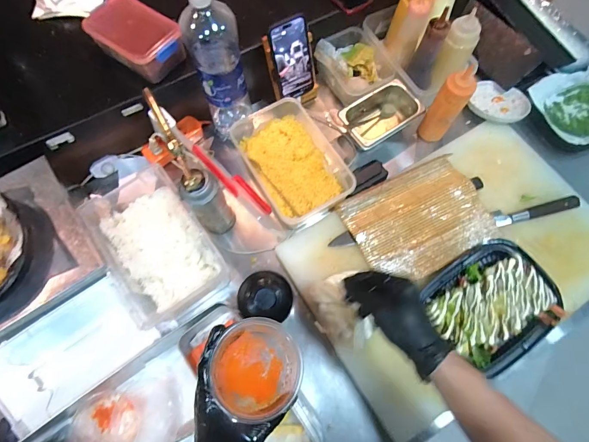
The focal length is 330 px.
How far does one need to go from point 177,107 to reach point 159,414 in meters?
0.577

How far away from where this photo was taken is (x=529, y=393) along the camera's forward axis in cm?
131.3

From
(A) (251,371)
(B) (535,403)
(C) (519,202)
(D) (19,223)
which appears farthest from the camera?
(B) (535,403)

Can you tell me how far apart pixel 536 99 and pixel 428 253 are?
1.524 ft

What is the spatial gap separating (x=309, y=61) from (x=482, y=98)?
407 millimetres

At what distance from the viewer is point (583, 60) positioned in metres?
0.733

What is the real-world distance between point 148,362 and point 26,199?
33.9 centimetres

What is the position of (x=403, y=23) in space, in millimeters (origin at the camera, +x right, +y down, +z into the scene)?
(223, -404, 670)

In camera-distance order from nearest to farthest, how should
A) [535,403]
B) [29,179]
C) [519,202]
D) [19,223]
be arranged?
[19,223] → [29,179] → [519,202] → [535,403]

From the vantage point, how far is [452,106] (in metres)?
0.622

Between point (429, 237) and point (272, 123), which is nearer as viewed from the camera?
point (429, 237)

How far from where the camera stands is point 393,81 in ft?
2.288

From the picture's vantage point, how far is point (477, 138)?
714 millimetres

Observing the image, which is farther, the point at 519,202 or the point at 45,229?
the point at 519,202

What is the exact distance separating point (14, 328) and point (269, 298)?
414mm

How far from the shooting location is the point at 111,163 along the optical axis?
0.694 meters

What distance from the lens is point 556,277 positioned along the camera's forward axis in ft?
2.007

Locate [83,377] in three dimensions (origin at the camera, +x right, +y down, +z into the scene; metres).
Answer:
(-0.372, 0.275, 0.576)

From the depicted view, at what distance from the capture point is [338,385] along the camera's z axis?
1.912 feet

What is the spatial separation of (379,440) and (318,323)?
21.0 centimetres

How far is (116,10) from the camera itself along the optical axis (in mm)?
574

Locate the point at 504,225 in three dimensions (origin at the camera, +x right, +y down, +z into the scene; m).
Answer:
(0.418, 0.010, 0.651)

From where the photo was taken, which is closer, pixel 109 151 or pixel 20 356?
pixel 20 356
